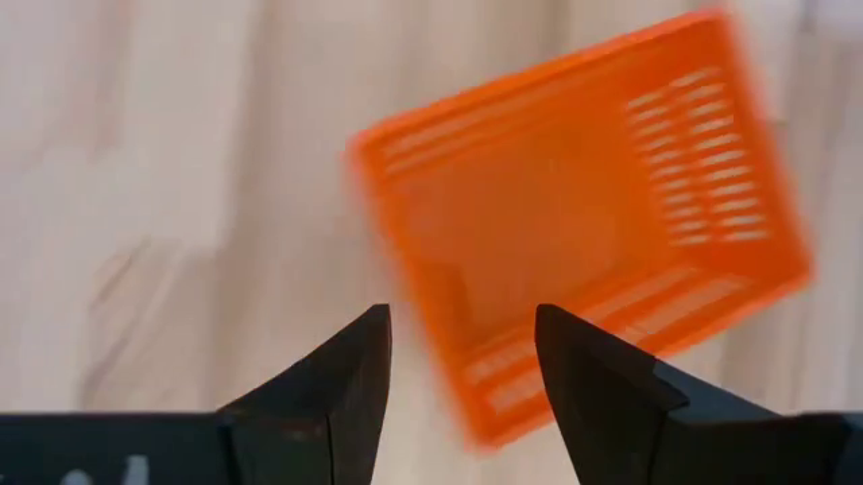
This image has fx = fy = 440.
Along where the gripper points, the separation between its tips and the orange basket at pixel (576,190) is 109mm.
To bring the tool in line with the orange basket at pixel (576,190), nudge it right.
